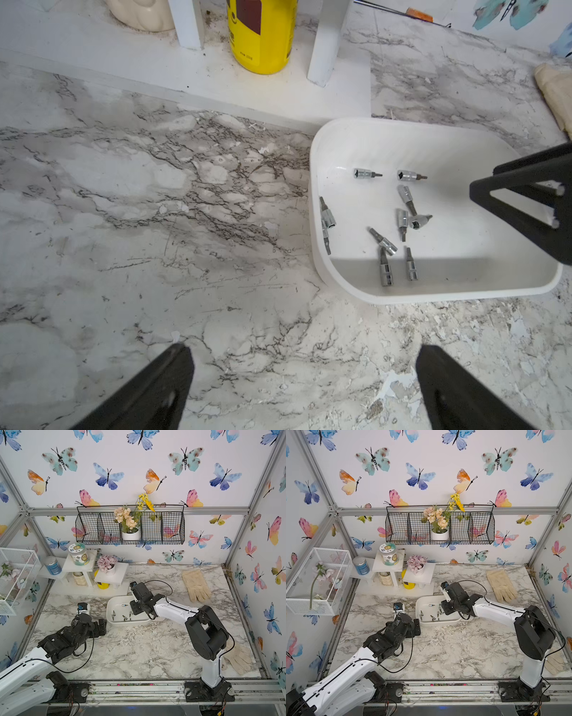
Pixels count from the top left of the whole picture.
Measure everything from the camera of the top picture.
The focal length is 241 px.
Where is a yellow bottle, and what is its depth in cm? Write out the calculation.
Position in the image: (261, 33)
Edge pixels: (229, 37), (293, 37)
Apparent span = 293 − 229 = 64 px
Real span ≈ 6.9 cm
Distance = focal length × real span ÷ apparent span = 241 × 6.9 ÷ 64 = 26.0 cm
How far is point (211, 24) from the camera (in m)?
0.303
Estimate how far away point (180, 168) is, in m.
0.248
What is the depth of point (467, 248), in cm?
28.4
